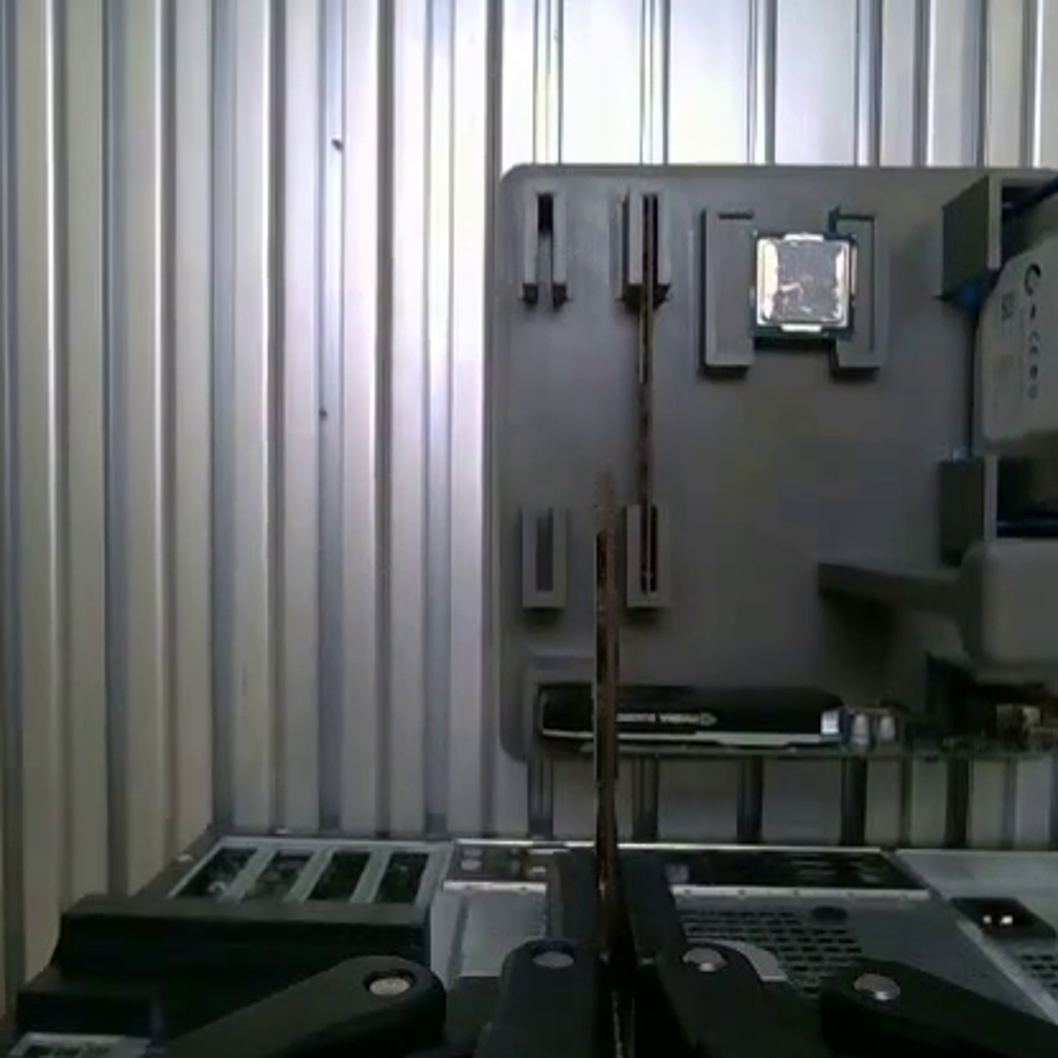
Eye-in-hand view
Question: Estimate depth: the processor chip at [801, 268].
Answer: roughly 0.350 meters

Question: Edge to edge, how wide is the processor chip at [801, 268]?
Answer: roughly 0.034 meters

